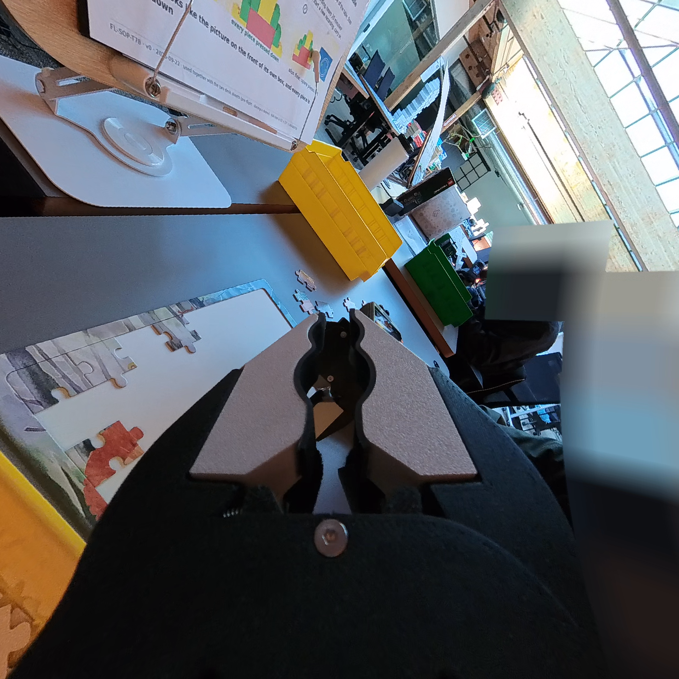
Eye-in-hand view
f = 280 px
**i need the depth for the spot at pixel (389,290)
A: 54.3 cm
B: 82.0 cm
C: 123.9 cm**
B

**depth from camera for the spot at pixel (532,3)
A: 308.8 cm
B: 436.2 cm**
B

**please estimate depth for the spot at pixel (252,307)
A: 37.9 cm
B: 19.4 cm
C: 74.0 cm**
A

